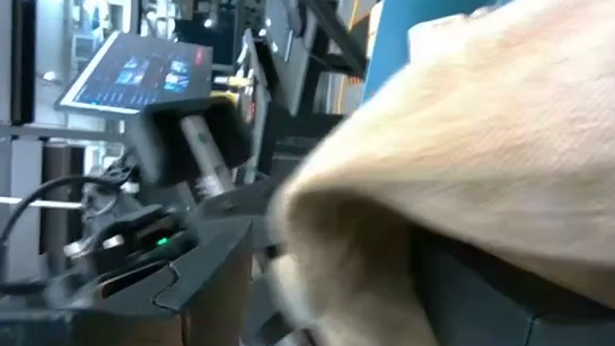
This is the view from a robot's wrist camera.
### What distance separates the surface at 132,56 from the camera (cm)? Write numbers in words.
one hundred twenty-five centimetres

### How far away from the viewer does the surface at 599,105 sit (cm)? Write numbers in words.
six centimetres

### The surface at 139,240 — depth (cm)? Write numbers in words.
twenty-seven centimetres

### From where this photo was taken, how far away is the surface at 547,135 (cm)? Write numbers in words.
six centimetres

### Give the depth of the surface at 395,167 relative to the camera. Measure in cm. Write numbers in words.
seven centimetres

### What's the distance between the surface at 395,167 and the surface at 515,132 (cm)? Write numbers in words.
two centimetres

